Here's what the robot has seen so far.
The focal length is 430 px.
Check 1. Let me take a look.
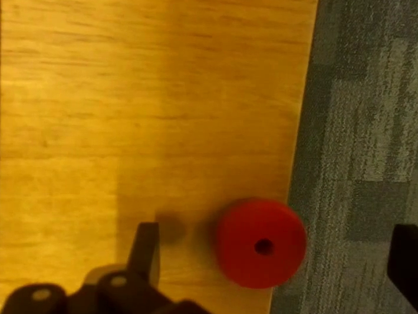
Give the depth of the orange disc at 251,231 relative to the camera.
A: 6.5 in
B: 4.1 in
A
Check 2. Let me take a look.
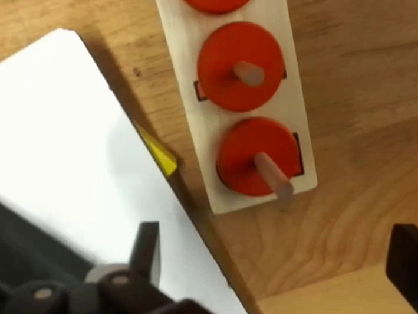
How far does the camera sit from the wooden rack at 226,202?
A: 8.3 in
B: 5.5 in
A
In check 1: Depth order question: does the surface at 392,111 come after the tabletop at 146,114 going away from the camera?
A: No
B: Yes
B
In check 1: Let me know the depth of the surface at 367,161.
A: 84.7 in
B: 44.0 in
B
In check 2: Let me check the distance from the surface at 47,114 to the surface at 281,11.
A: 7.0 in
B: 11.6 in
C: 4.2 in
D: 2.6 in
C
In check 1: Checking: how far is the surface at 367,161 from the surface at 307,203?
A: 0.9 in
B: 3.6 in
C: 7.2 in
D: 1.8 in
C
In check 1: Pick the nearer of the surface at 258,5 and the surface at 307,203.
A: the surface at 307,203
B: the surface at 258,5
B
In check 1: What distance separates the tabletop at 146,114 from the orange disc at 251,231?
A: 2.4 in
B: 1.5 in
A
